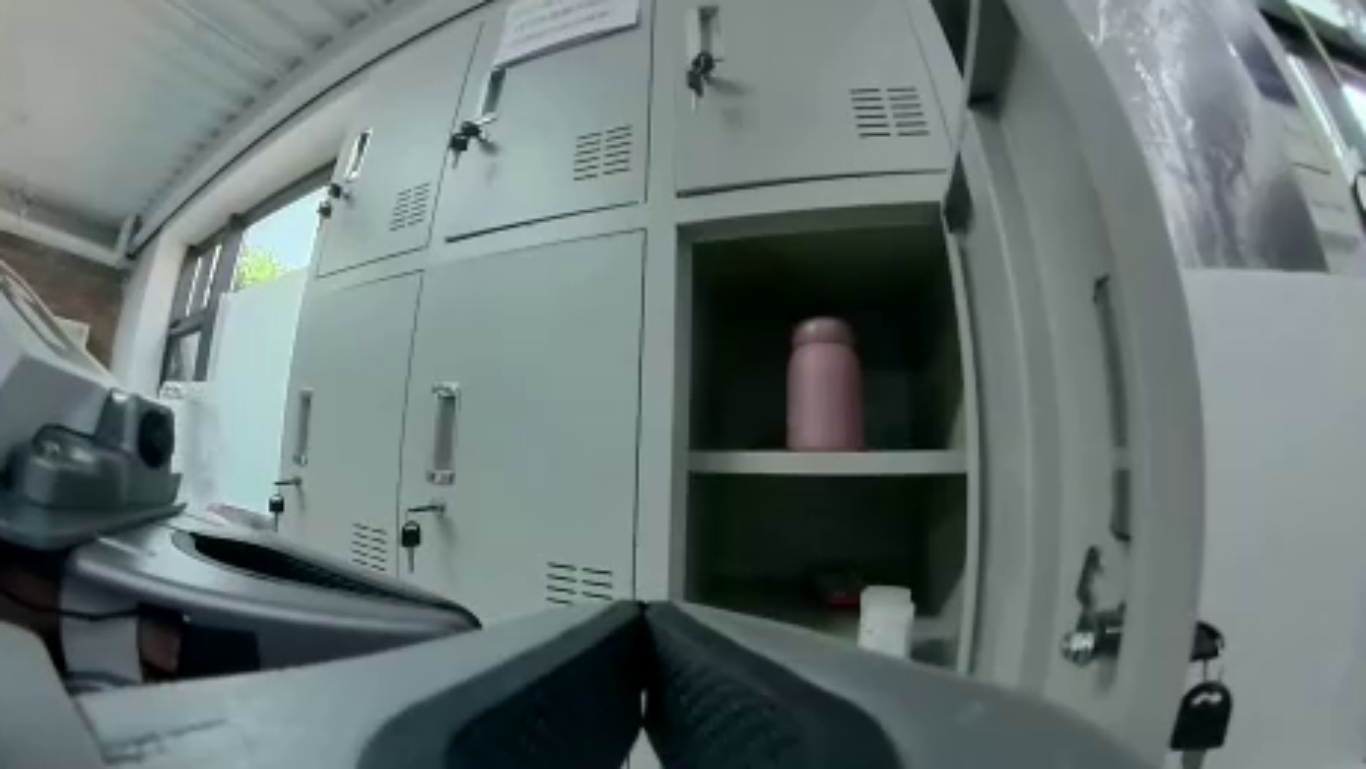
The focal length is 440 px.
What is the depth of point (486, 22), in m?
0.589
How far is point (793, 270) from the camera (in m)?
0.486
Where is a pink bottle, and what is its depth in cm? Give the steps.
Position in the image: (820, 383)
Edge pixels: (787, 384), (861, 384)
Apparent size = 861 − 787 = 74 px
Real size ≈ 7.3 cm
Distance = focal length × real size ÷ apparent size = 440 × 7.3 ÷ 74 = 43.4 cm
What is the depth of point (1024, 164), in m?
0.174
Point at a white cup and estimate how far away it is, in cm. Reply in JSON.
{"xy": [882, 619], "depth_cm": 32.4}
